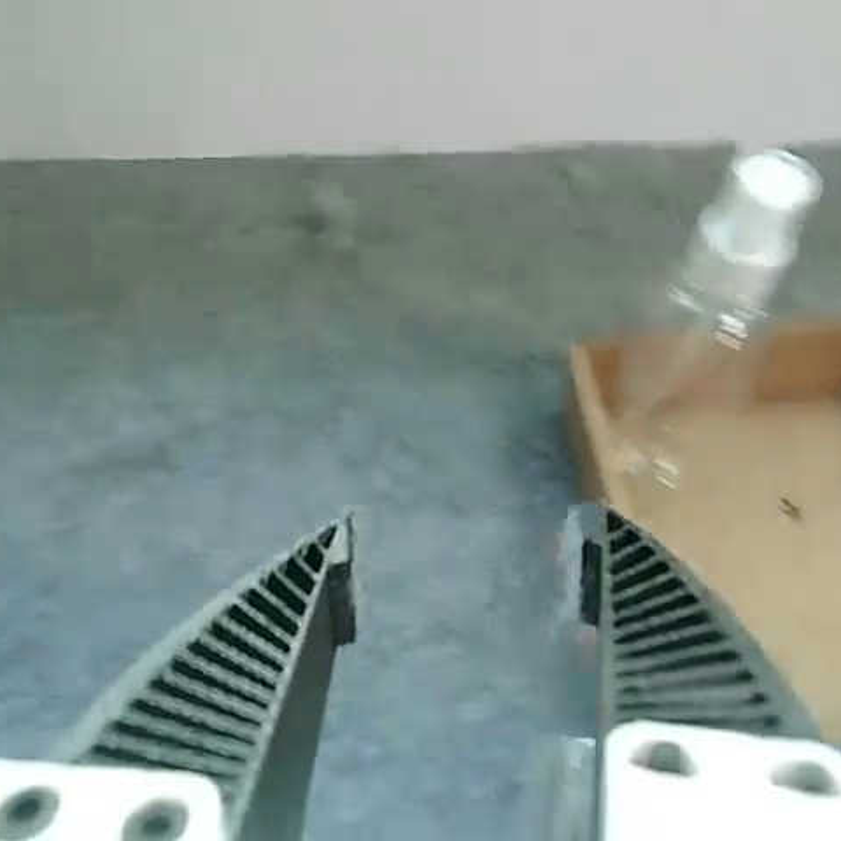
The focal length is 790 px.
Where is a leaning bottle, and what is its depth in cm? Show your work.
Location: (724, 263)
Edge pixels: (659, 287), (757, 338)
Span in pixels = √((757 - 659)² + (338 - 287)²) = 110 px
True span ≈ 3.4 cm
Depth = focal length · true span / span in pixels = 790 · 3.4 / 110 = 24.4 cm
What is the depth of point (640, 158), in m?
0.441
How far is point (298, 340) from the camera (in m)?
0.362
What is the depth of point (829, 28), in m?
0.400
